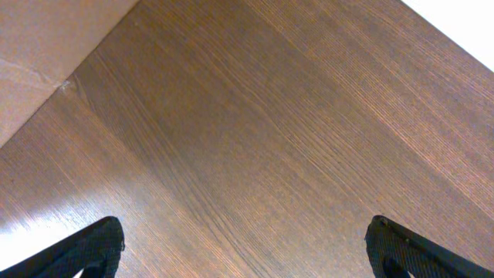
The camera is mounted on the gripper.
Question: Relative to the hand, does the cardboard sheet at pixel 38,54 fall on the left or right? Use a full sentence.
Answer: Compared with the jaws, the cardboard sheet at pixel 38,54 is off to the left.

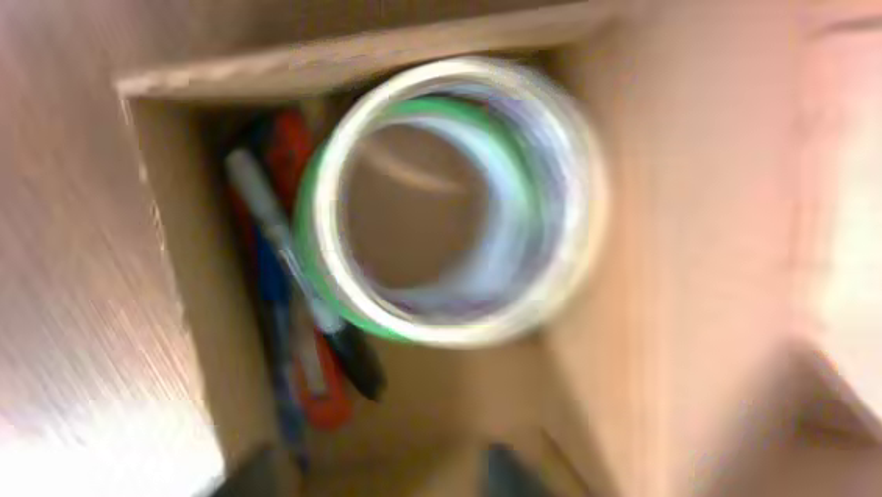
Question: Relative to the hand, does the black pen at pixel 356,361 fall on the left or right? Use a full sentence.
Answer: Compared with the jaws, the black pen at pixel 356,361 is off to the left.

